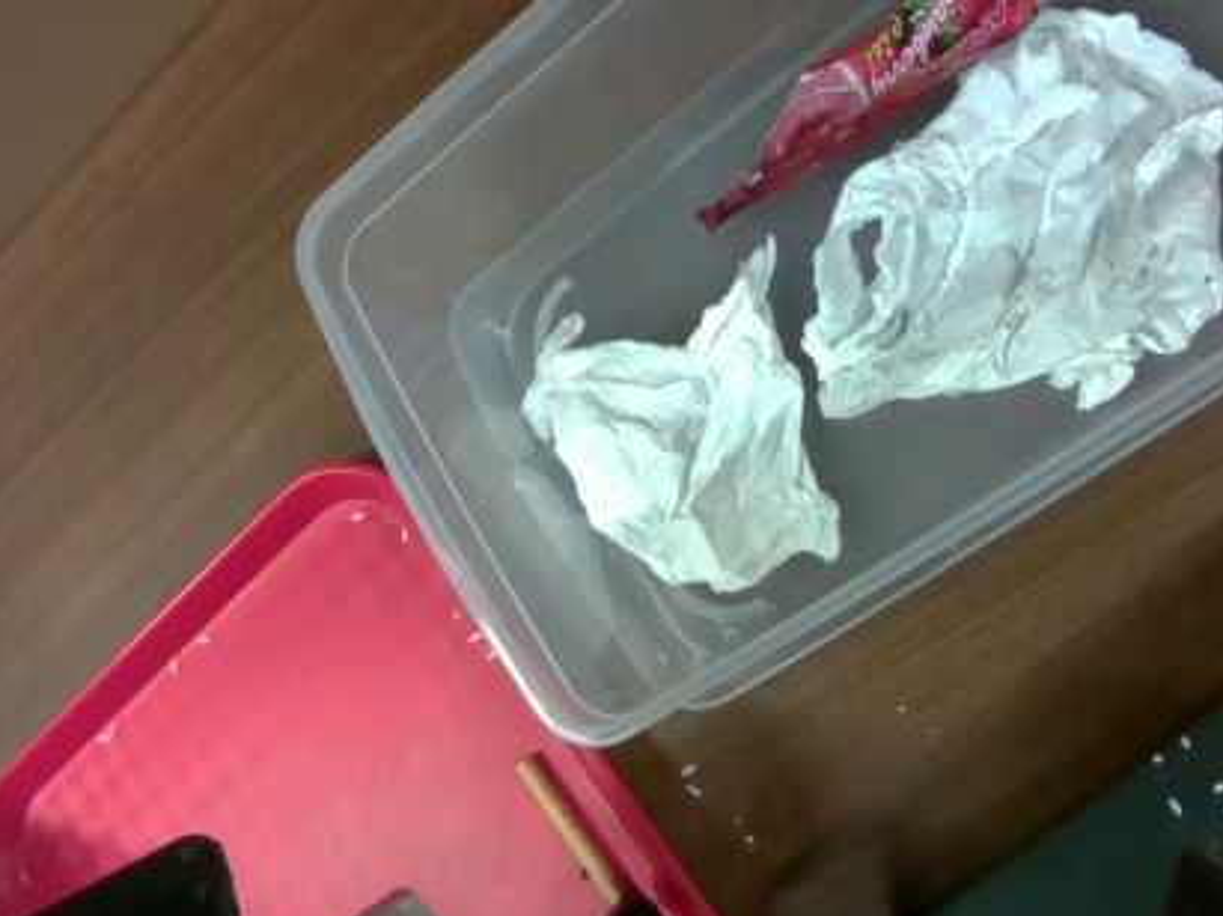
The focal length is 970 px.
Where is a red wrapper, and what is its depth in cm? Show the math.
Location: (867, 78)
Opposite edges: (829, 55), (878, 126)
Size in pixels = √((878 − 829)² + (126 − 55)²) = 86 px
Actual size ≈ 3.0 cm
Depth = focal length × actual size ÷ size in pixels = 970 × 3.0 ÷ 86 = 33.8 cm
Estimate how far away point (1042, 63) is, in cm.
29.8
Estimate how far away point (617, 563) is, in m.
0.36
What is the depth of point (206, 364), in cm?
42.6
